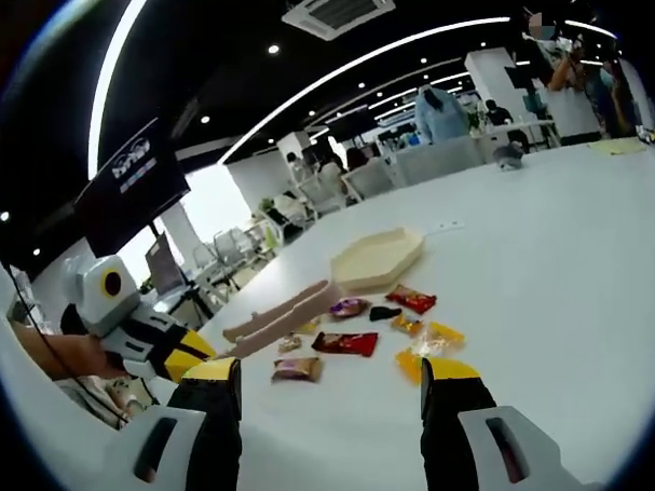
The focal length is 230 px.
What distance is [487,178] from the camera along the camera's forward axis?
634mm

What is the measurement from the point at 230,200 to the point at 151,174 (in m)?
4.895

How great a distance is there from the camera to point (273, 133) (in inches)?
209.11

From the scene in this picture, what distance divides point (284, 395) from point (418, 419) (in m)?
0.181

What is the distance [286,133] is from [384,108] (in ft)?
9.555

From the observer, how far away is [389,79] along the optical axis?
4359mm

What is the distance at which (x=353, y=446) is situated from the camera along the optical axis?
15.5cm

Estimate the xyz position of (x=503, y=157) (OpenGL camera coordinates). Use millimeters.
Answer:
(634, 331, -600)

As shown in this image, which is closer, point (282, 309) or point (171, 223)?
point (282, 309)

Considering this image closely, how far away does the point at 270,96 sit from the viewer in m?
3.504

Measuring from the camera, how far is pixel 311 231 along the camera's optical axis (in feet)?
3.635

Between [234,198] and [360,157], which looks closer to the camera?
[360,157]

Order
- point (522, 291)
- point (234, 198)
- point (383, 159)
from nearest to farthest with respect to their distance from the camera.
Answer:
point (522, 291) < point (383, 159) < point (234, 198)

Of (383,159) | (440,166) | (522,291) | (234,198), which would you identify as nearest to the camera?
(522,291)

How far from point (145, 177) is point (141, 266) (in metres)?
3.803

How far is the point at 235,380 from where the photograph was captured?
77mm

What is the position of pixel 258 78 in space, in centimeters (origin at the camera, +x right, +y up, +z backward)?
(-107.6, 259.8, -271.5)

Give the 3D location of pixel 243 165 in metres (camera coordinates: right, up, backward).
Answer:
(-2.092, 1.998, -5.173)

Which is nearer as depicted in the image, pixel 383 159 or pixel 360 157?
pixel 383 159

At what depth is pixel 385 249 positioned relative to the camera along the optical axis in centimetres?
51.1

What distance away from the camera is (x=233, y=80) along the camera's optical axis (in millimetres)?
2468

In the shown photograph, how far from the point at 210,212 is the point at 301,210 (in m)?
2.639

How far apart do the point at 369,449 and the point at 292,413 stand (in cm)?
11.3
